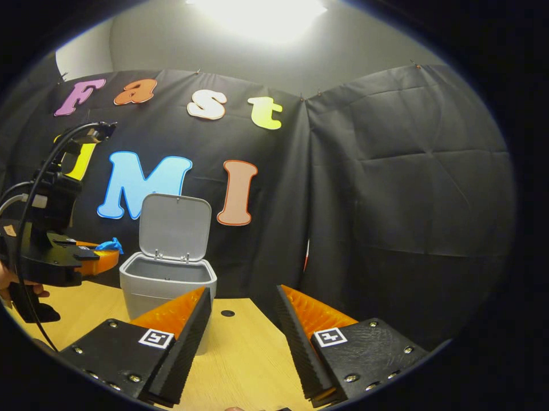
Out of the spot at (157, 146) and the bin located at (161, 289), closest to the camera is the bin located at (161, 289).
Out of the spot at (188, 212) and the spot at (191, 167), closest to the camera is the spot at (188, 212).
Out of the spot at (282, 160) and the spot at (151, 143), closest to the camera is the spot at (151, 143).
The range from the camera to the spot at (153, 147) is 569 millimeters.
